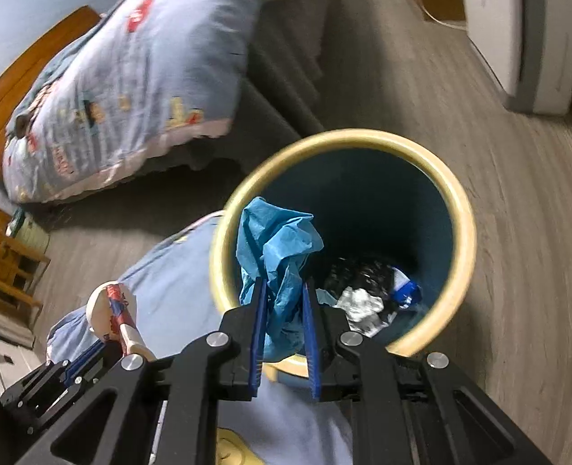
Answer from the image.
Seen from the camera, of the crumpled blue glove at pixel x=277, y=250 and the surface at x=175, y=174 the further one is the surface at x=175, y=174.
By my estimate, the surface at x=466, y=244 is 19cm from the camera.
The surface at x=55, y=246 is at a depth of 114cm.
Out of the surface at x=202, y=43 and the surface at x=180, y=325, closest to the camera is the surface at x=202, y=43.
By my estimate, the surface at x=94, y=271 is 85cm from the camera.
The image puts the surface at x=188, y=211 at a depth of 76cm.
The crumpled blue glove at pixel x=277, y=250 lies at a distance from the surface at x=188, y=211 of about 70cm.
The surface at x=202, y=43 lies at a distance from the surface at x=55, y=246 of about 151cm.
